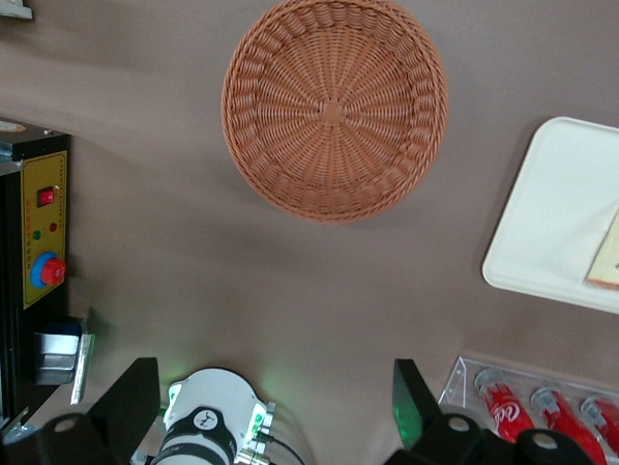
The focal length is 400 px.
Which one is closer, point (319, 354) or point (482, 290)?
point (482, 290)

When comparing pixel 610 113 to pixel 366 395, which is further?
pixel 366 395

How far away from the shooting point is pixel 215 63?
1.850 feet

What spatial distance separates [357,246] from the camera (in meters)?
0.641

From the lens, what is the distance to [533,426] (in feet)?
1.940

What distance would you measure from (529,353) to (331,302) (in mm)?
352

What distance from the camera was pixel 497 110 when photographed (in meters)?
0.557

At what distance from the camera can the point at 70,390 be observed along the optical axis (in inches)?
31.10

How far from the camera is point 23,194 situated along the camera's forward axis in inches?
20.97

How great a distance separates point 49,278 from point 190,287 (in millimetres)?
212

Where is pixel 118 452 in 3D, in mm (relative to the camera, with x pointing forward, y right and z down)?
(116, -56, 64)

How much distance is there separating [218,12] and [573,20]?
1.516 ft

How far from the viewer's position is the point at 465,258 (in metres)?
0.634

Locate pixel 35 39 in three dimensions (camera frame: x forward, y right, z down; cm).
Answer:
(57.1, -39.0, -27.4)

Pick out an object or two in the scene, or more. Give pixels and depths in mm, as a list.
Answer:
- sandwich (617, 246): 607 mm
- tray (556, 216): 598 mm

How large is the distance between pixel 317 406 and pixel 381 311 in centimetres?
23.8

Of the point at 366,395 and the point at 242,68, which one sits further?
the point at 366,395

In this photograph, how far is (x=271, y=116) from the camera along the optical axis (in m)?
0.570
